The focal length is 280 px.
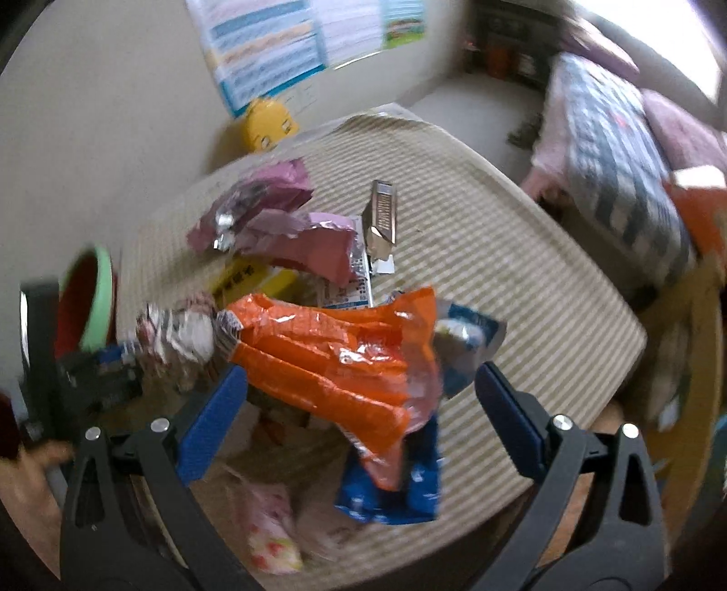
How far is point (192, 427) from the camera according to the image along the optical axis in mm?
64

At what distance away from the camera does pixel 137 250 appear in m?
0.314

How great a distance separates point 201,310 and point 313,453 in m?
0.132

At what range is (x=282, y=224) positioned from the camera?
166mm

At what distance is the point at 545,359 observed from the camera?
19.6 cm

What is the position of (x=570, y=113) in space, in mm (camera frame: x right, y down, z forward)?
(411, -338, 356)

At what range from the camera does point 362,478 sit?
13.6cm

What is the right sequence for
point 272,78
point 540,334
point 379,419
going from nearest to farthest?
point 379,419
point 540,334
point 272,78

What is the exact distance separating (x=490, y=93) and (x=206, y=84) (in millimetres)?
1691

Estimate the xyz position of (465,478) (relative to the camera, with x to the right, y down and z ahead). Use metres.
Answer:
(0.077, 0.143, 0.160)

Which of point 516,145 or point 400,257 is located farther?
point 516,145

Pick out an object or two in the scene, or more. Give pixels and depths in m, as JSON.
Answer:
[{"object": "orange wrapper", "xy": [318, 354], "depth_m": 0.121}]

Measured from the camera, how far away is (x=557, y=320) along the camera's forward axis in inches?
8.32

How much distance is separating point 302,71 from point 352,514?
98.8cm

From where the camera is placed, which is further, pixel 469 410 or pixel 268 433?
pixel 469 410

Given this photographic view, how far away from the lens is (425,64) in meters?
1.161

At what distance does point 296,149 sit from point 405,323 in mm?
343

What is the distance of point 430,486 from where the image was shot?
0.131 meters
